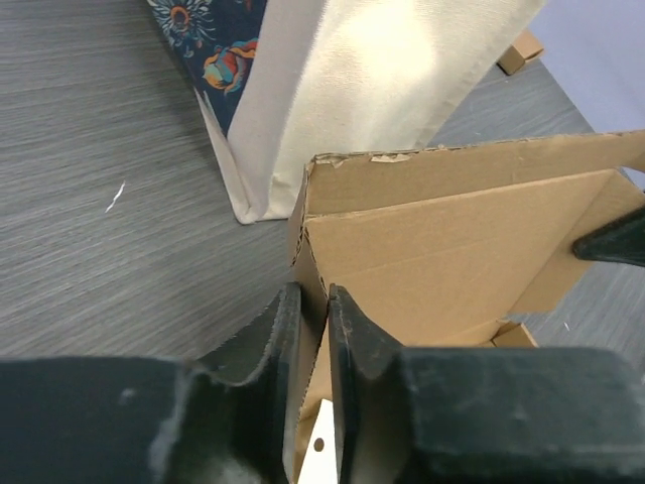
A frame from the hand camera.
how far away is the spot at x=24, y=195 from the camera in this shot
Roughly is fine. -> 229 mm
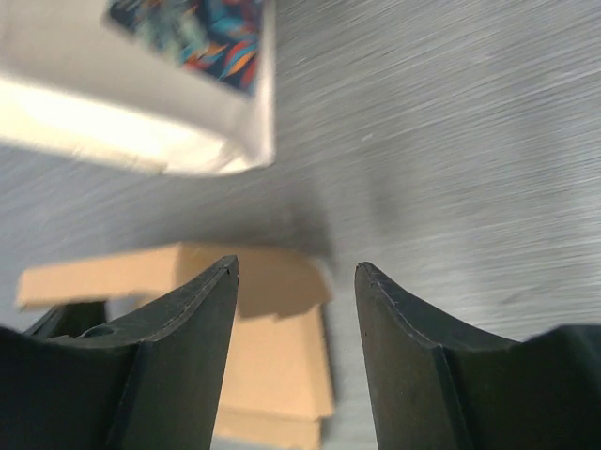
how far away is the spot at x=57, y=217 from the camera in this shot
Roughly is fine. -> 501 mm
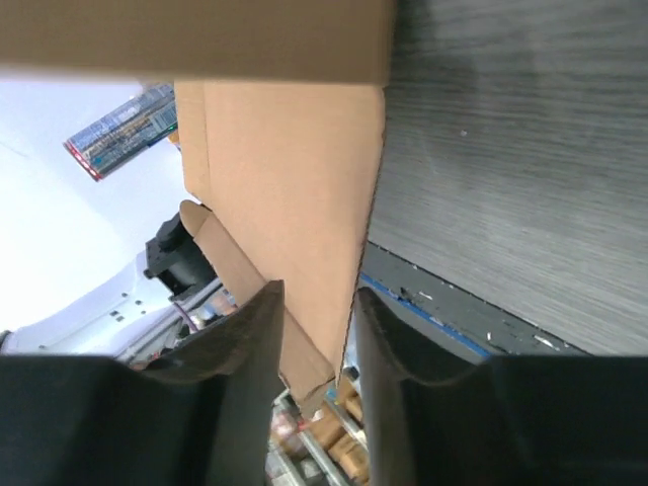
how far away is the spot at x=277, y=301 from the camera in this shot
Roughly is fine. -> 122 mm
